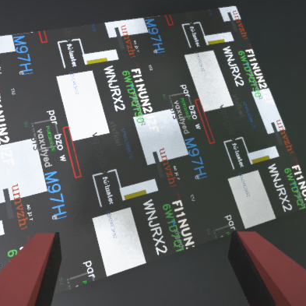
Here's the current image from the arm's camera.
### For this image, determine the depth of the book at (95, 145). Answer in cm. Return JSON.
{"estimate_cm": 19.2}

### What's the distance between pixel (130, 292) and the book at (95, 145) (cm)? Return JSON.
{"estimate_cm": 9.4}

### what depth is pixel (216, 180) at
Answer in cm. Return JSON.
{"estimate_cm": 21.0}

